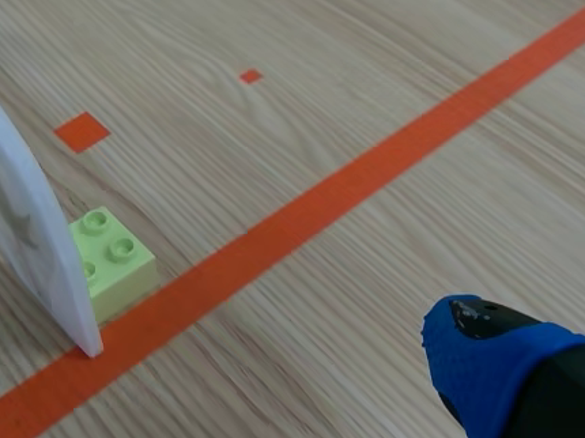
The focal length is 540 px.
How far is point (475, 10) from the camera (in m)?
0.32
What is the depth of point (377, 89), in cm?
27.2
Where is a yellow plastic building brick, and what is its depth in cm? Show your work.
Pixel: (119, 264)
Endpoints: (101, 207), (130, 305)
Apparent size = sqrt((130 - 101)^2 + (305 - 207)^2) = 102 px
Actual size: about 3.8 cm
Distance = focal length * actual size / apparent size = 540 * 3.8 / 102 = 20.1 cm
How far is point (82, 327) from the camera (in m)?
0.17
